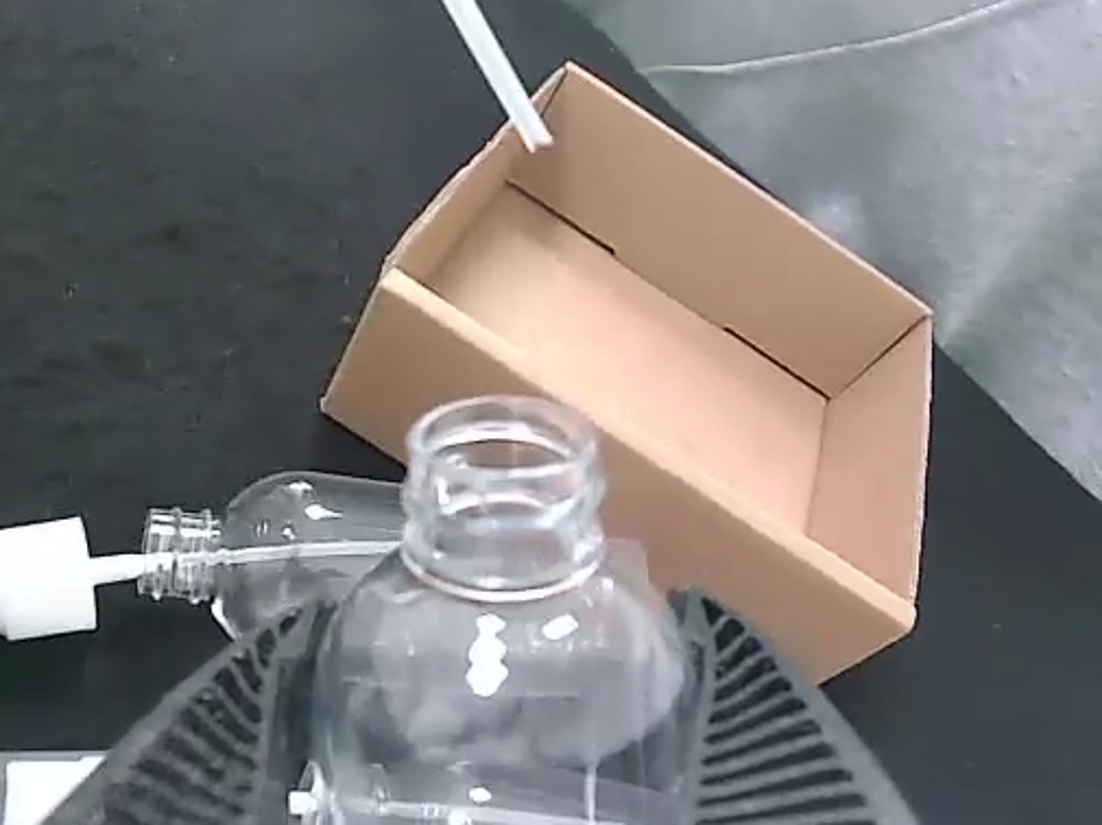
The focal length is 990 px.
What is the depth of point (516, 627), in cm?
10.5
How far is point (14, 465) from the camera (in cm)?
21.9
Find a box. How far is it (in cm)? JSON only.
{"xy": [649, 361], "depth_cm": 32.8}
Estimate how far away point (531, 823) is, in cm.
10.4
